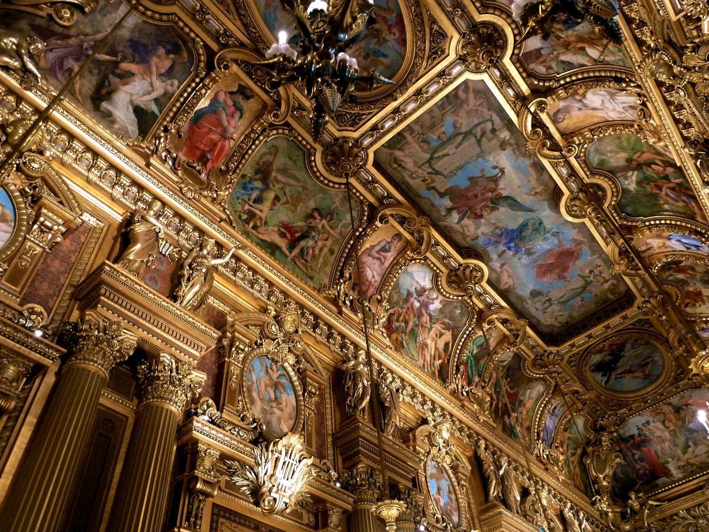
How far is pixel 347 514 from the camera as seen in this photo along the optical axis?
7262mm

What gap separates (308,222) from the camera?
9.50 m

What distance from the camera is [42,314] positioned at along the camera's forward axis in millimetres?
5258

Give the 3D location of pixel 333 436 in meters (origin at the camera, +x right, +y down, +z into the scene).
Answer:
(-0.30, 2.43, 8.07)

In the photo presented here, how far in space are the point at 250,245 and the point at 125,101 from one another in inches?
97.8

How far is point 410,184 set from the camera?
10542 mm

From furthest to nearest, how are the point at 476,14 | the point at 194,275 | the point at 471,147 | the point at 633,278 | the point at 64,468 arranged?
the point at 633,278, the point at 471,147, the point at 476,14, the point at 194,275, the point at 64,468

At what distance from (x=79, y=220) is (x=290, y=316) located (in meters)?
3.14

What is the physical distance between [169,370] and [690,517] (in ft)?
49.6

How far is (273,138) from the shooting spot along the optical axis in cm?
892

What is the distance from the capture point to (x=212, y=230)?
7.60 metres

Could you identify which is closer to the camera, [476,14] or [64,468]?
[64,468]

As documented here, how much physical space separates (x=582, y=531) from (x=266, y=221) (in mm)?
10785

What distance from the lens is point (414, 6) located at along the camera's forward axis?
8238 mm

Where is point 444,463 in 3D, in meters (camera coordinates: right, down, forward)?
(1.61, 3.52, 10.07)

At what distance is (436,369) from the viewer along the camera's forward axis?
1139 cm

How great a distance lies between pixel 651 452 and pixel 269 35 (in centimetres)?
1520

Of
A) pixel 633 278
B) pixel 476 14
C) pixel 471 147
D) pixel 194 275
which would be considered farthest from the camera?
pixel 633 278

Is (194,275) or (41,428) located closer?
(41,428)

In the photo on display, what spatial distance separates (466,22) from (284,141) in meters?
3.31

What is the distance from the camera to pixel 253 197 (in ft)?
28.7

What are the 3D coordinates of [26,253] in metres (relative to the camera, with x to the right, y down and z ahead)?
(-3.16, -0.12, 5.47)
